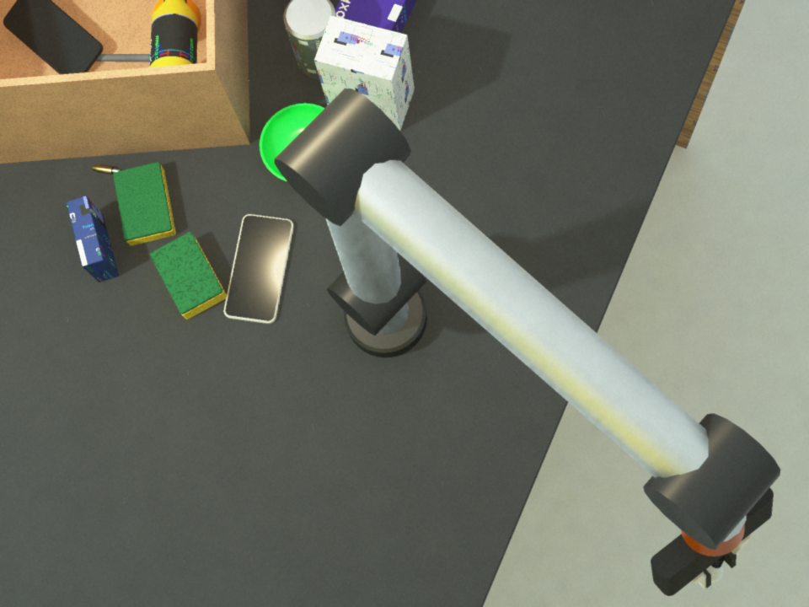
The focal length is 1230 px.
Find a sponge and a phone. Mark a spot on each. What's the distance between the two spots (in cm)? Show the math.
Sponge: pixel (188, 276), depth ≈ 156.2 cm
Phone: pixel (259, 269), depth ≈ 158.4 cm
Difference across the image ≈ 8.8 cm
Depth difference = 158.4 - 156.2 = 2.2 cm
Total distance = √(difference across the image² + depth difference²) = √(8.8² + 2.2²) = 9.1 cm
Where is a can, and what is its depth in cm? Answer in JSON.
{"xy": [307, 30], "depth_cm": 154.5}
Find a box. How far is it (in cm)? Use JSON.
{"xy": [366, 65], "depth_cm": 149.2}
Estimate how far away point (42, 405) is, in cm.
156.2
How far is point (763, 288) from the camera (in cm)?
235.0
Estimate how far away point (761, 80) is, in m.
2.466
